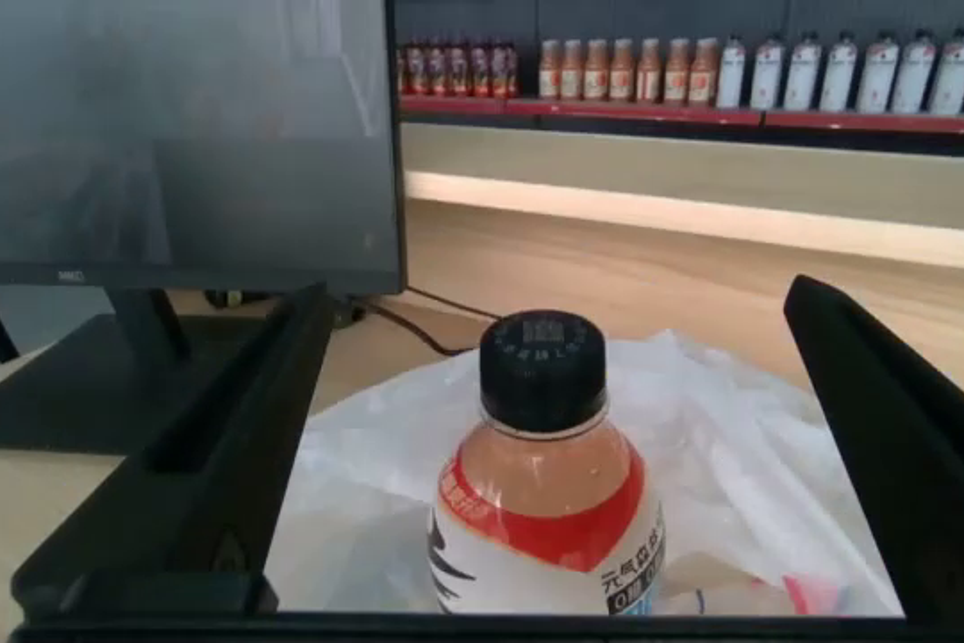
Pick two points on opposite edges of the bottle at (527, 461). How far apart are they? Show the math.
True size ≈ 4.9 cm
Edges: (448, 460), (642, 463)
Size in pixels = √((642 − 448)² + (463 − 460)²) = 194 px
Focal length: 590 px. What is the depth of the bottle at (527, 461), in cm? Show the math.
Distance from the camera = focal length × true size ÷ size in pixels = 590 × 4.9 ÷ 194 = 14.9 cm
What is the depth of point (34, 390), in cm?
47.5
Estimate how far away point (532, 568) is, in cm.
13.4
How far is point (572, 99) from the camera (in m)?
1.598
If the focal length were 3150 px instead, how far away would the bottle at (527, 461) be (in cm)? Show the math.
Distance from the camera = focal length × true size ÷ size in pixels = 3150 × 4.9 ÷ 194 = 79.6 cm
